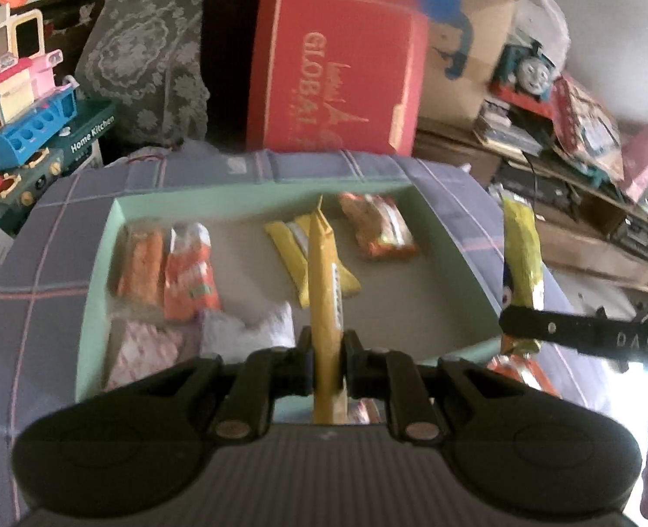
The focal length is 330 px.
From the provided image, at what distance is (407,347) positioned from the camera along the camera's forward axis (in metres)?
0.311

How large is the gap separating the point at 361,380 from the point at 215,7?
0.843 m

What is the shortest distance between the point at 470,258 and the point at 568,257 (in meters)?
0.917

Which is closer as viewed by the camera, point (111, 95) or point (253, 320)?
point (253, 320)

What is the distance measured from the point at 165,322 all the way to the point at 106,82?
0.892 metres

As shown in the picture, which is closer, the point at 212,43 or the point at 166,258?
the point at 166,258

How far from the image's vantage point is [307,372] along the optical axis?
0.096 metres

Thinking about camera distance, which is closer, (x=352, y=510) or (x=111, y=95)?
(x=352, y=510)

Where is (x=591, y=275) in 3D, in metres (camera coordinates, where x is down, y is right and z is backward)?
(0.059, 1.146, -1.033)

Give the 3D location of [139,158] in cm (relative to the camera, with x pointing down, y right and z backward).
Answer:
(-25.6, -45.7, -67.5)

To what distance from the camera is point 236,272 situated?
33.7 cm

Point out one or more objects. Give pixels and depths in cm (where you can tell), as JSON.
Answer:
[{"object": "red box", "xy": [332, 74], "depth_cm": 53.8}, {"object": "orange-yellow snack packet", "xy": [326, 292]}, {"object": "pale green tray", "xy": [258, 192], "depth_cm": 36.3}, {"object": "toy kitchen", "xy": [32, 109]}, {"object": "patterned cushion", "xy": [150, 74], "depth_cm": 69.6}]

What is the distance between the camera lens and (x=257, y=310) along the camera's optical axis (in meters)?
0.312

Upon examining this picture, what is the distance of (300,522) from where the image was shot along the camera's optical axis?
0.122 feet

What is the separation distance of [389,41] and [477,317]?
1.727 feet

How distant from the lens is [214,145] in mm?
845

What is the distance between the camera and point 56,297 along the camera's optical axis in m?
0.272

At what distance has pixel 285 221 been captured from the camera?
399mm
